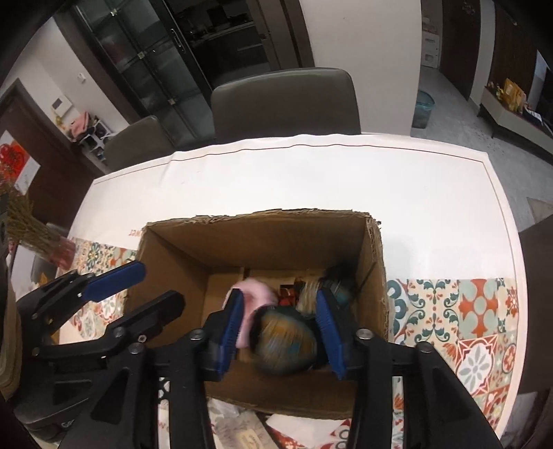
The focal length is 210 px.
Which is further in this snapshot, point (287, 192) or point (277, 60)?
point (277, 60)

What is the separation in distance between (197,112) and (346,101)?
57.88 inches

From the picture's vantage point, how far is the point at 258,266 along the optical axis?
29.0cm

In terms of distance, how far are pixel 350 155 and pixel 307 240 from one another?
10.04 inches

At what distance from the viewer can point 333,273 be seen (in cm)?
25.8

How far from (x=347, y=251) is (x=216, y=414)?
30.8 centimetres

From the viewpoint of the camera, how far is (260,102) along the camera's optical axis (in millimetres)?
436

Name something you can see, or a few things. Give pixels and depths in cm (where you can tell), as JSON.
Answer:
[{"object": "tiled-pattern cloth", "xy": [477, 311]}, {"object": "open cardboard box", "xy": [260, 238], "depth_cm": 20.5}, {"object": "dark patterned silk scrunchie", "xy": [287, 342]}, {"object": "pink fluffy scrunchie", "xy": [256, 294], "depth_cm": 23.3}]

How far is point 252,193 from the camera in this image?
1.261 feet

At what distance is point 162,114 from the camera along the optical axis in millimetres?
1386

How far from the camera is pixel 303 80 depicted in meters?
0.38

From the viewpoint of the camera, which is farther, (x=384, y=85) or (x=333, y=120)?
(x=384, y=85)

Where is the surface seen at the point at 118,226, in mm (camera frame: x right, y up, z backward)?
(-450, 31, -469)

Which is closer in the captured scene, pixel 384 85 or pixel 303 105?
pixel 303 105

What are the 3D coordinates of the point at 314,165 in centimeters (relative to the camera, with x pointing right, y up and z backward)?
(6.4, 13.4, -37.7)

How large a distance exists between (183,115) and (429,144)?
1.75 m

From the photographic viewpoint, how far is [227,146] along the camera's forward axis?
466mm

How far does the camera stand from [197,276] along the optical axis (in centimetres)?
29.0
